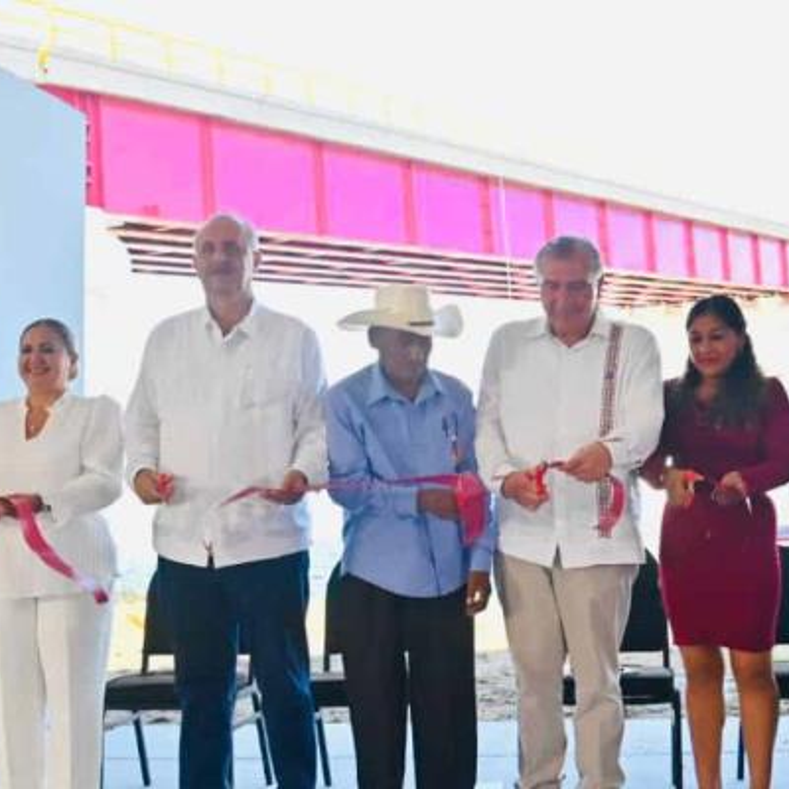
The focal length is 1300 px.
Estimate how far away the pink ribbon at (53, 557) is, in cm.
306.2
